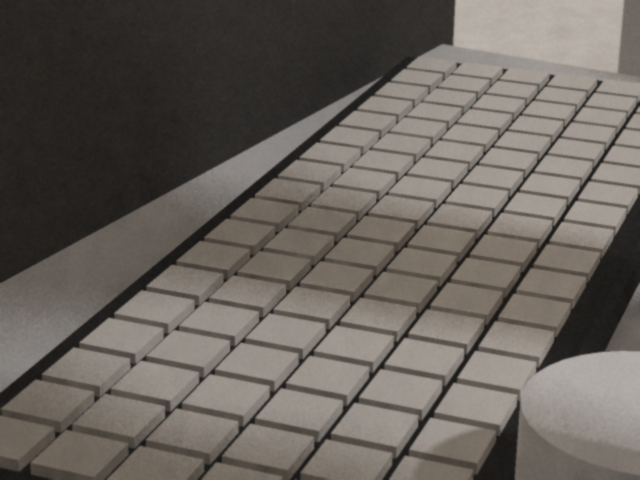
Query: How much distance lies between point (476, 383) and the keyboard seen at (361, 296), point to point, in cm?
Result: 6.2
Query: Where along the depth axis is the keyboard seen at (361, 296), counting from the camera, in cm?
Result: 45.6
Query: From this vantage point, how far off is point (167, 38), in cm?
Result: 54.6
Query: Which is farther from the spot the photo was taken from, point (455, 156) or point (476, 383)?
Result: point (455, 156)
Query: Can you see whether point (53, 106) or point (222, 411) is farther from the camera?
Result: point (53, 106)
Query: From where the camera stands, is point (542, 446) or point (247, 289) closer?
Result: point (542, 446)
